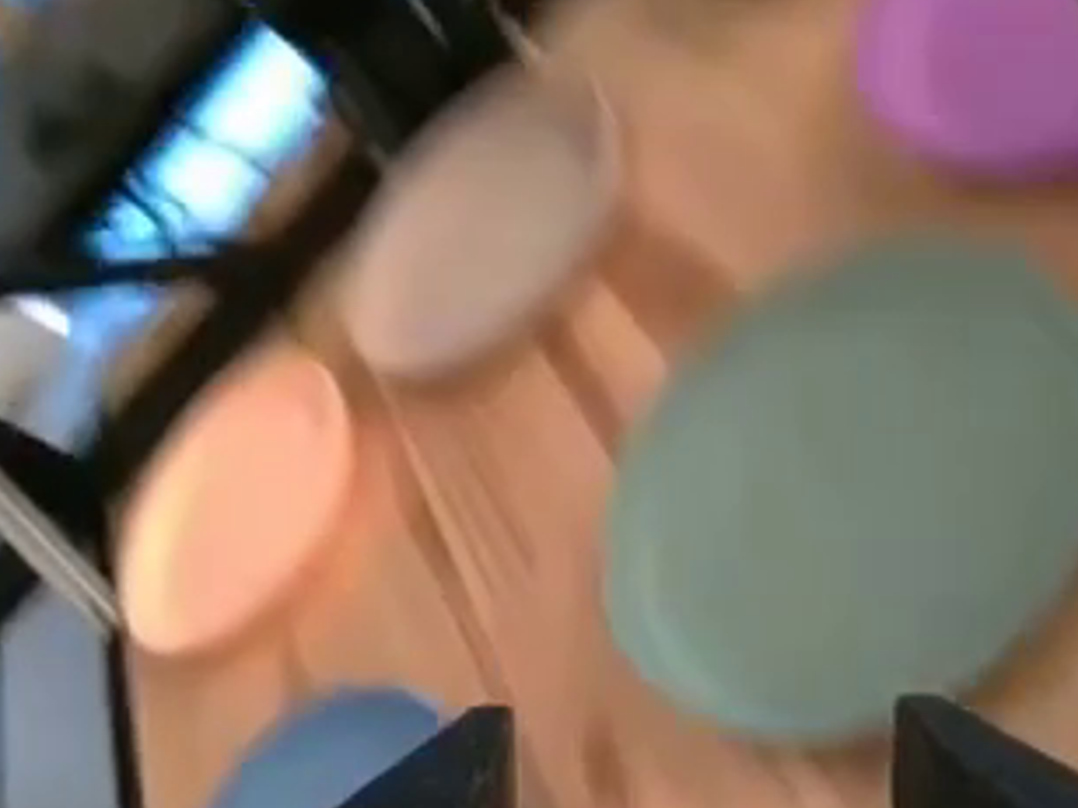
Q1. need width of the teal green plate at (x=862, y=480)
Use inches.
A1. 7.3

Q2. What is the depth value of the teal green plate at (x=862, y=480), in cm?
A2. 39.6

